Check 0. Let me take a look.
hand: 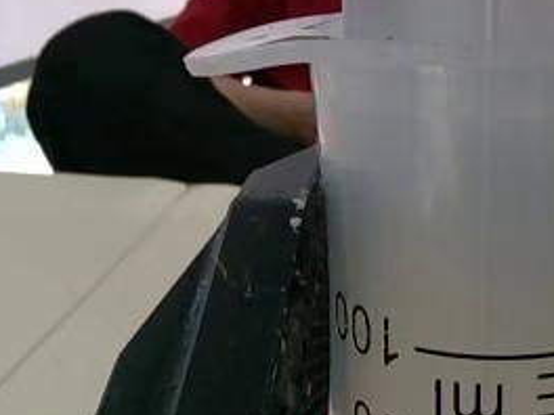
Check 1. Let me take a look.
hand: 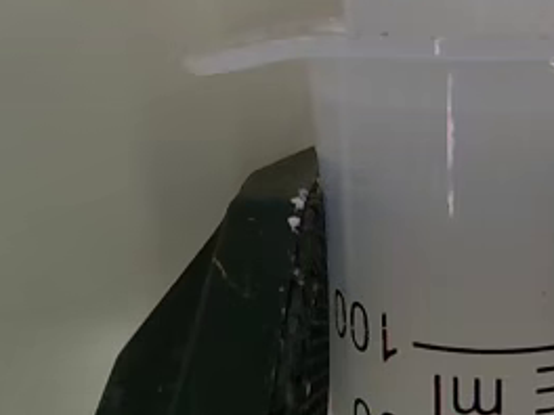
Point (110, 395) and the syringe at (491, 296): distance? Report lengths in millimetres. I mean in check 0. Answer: 35
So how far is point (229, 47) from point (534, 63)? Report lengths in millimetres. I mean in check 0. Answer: 34
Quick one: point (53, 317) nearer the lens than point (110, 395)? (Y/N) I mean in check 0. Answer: N.
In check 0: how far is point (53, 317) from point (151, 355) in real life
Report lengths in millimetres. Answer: 360
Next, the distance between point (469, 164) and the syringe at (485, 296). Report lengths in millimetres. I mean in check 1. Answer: 13
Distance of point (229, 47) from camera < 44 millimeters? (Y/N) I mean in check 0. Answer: N.
